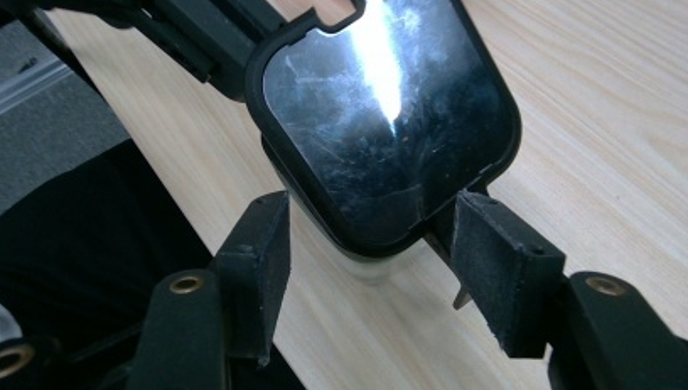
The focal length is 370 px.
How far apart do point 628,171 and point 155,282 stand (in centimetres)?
34.8

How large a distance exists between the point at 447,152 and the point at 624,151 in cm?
16.7

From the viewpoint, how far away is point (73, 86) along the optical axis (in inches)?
40.72

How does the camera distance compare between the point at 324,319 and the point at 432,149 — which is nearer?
the point at 432,149

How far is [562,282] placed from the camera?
6.9 cm

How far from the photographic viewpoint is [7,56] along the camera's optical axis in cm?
108.3

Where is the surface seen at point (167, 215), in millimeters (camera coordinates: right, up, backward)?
(-154, -18, -318)

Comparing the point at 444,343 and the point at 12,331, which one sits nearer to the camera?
the point at 444,343

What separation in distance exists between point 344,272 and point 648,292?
0.517ft

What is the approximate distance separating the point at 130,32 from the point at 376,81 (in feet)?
0.849

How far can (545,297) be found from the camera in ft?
0.229

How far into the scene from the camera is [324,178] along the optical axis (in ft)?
0.361

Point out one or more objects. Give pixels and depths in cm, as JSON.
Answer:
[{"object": "lid", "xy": [388, 120], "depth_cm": 11.2}]

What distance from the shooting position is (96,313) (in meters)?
0.287

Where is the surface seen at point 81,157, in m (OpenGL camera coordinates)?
(-0.695, 0.099, -0.961)

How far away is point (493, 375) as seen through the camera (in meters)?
0.180

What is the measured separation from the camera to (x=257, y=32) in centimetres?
11.1

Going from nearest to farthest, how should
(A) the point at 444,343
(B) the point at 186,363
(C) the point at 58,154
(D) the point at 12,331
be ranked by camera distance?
(B) the point at 186,363 < (A) the point at 444,343 < (D) the point at 12,331 < (C) the point at 58,154
